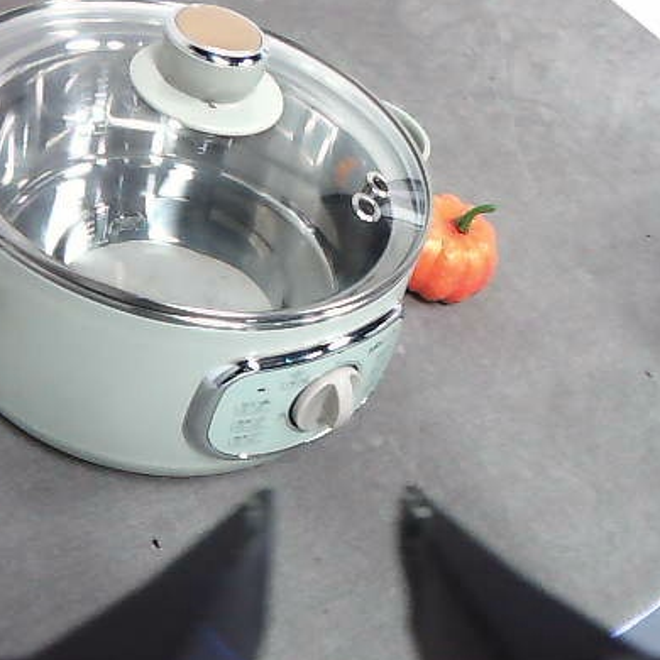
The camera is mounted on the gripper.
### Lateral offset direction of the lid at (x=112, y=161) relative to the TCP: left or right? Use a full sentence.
To bring the tool in line with the lid at (x=112, y=161), nudge it left.

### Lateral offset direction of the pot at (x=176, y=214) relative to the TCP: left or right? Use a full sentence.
To bring the tool in line with the pot at (x=176, y=214), nudge it left.

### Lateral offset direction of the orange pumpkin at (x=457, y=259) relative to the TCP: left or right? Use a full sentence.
To bring the tool in line with the orange pumpkin at (x=457, y=259), nudge it right.

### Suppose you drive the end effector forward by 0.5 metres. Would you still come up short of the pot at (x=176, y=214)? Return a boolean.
False

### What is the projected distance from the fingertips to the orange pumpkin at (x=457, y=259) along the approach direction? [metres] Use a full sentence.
To be level with the orange pumpkin at (x=457, y=259), the gripper must still advance 0.408 metres.

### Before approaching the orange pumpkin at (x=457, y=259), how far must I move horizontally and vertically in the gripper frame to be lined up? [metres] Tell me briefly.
Move 0.083 metres right and 0.051 metres down.

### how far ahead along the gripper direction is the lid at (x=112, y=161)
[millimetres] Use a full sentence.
The approach depth from the fingertips to the lid at (x=112, y=161) is about 351 millimetres.

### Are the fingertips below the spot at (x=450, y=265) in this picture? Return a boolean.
True.

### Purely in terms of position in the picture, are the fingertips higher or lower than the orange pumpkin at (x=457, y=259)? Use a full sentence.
The fingertips are lower in the picture.

